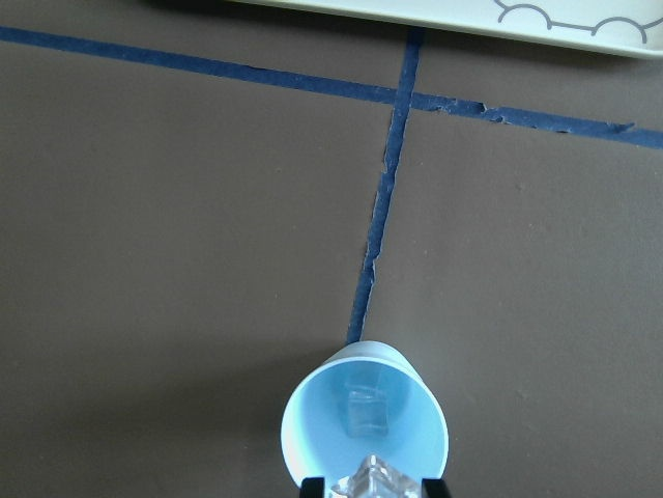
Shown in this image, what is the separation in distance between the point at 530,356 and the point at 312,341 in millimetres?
134

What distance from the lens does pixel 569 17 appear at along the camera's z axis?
28.1cm

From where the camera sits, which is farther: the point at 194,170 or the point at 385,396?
the point at 194,170

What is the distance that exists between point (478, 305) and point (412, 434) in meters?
0.086

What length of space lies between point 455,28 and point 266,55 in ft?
0.384

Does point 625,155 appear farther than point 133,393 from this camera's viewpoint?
No

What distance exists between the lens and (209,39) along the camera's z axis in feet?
1.018

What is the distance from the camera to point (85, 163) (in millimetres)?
323

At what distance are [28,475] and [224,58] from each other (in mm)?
317

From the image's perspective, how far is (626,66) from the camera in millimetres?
279

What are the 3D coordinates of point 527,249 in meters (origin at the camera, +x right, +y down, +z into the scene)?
(0.118, 0.001, 0.289)

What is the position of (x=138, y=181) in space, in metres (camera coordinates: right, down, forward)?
(-0.129, -0.044, 0.319)

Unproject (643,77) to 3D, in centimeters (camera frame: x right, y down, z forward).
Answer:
(18.1, -9.9, 27.8)

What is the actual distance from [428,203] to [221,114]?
0.475 ft

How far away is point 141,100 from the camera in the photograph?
317 millimetres

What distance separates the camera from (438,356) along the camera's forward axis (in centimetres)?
29.7

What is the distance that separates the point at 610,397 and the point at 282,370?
20.0cm

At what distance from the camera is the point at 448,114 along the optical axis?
29.3 centimetres

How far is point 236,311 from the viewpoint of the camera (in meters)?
0.313

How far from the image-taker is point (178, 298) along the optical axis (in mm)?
318

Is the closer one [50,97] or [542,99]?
[542,99]
